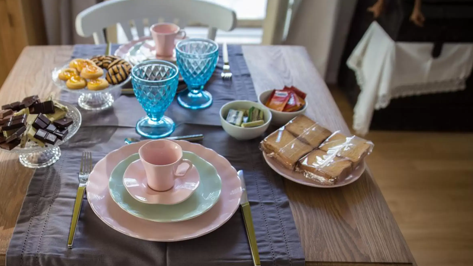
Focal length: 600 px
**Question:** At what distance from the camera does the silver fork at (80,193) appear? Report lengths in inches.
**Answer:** approx. 42.7in

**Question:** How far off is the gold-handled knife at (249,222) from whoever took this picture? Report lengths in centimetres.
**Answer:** approx. 103.7cm

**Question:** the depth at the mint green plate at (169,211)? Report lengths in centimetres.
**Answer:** approx. 102.9cm

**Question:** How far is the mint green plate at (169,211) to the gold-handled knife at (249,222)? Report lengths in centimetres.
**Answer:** approx. 14.0cm

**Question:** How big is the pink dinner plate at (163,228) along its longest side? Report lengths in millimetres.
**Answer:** approx. 261mm

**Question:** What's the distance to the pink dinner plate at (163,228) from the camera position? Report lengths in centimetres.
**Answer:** approx. 101.1cm

